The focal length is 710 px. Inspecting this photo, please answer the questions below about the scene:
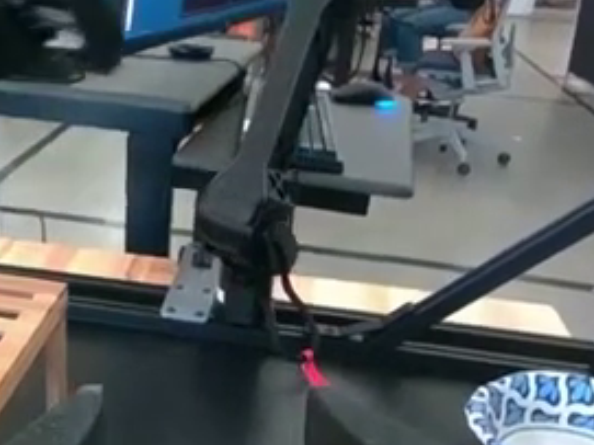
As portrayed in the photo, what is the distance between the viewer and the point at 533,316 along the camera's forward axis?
853 mm

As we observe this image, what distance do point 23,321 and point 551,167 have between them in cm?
423.3

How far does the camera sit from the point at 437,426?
2.141 feet

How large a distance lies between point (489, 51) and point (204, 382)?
3.934 m

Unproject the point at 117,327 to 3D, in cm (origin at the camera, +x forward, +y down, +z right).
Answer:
(72.7, 11.0, -18.9)

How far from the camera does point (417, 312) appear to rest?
0.730 m

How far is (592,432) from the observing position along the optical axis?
0.661 m

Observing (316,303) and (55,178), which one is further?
(55,178)

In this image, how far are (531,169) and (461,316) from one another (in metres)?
3.613

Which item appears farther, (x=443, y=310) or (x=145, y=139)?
(x=145, y=139)

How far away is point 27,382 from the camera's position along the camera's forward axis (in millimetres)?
613

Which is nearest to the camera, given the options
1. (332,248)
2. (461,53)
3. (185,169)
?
(185,169)

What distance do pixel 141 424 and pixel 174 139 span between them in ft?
1.827

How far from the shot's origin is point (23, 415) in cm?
57.3

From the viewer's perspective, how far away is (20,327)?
40.0 cm

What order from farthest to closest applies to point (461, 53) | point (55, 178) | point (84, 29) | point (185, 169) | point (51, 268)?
point (461, 53)
point (55, 178)
point (185, 169)
point (51, 268)
point (84, 29)

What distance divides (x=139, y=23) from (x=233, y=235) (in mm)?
398

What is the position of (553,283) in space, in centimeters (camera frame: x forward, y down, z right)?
(295.3, 24.4, 95.2)

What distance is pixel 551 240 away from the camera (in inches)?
26.88

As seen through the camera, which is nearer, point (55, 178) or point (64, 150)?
point (55, 178)

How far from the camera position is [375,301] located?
848 mm

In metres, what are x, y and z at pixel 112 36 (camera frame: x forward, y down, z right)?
(0.381, -0.101, -0.099)

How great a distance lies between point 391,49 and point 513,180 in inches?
38.77
